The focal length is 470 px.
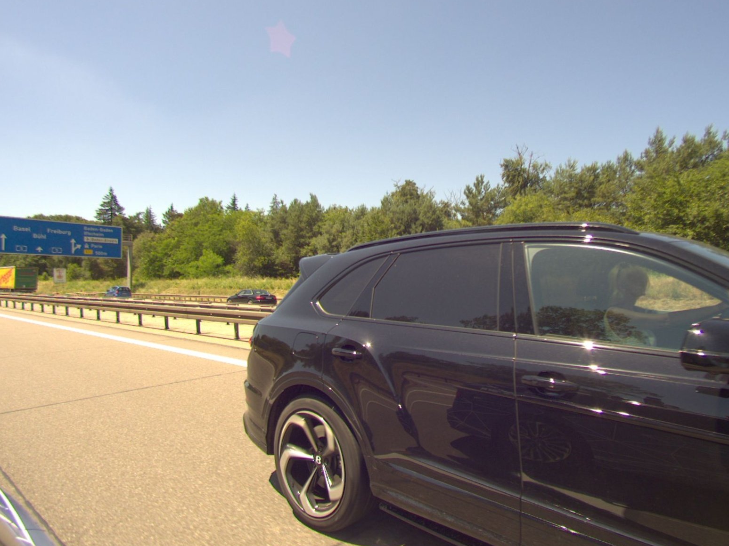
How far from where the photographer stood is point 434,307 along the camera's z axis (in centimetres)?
359

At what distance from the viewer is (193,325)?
51.4 feet

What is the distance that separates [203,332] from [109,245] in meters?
63.6

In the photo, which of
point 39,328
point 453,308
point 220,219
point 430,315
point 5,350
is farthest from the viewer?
point 220,219

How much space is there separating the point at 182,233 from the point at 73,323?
220 feet

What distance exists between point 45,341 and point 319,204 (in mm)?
58884

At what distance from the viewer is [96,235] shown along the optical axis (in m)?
67.6

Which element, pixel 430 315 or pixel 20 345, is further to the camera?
pixel 20 345

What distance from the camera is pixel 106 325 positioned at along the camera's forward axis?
1577 cm

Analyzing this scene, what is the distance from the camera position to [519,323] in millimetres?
2998

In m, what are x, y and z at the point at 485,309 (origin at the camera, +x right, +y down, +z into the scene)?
(0.99, 0.29, 3.79)

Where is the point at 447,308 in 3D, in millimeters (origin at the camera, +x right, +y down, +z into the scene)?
(689, 284, 3834)

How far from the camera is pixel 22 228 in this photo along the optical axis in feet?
202

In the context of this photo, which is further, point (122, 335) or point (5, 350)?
point (122, 335)

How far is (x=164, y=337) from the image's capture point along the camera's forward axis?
12.3 metres

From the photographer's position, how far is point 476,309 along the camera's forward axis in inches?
137

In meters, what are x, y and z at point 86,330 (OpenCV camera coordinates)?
(-8.27, 1.67, 14.39)

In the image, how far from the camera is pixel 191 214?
79.4 m

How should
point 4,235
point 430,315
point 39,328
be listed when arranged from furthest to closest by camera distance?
1. point 4,235
2. point 39,328
3. point 430,315

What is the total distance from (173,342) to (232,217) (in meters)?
68.3

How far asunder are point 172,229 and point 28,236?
2147cm

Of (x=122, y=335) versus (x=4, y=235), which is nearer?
(x=122, y=335)

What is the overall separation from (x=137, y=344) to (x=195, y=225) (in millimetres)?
73108
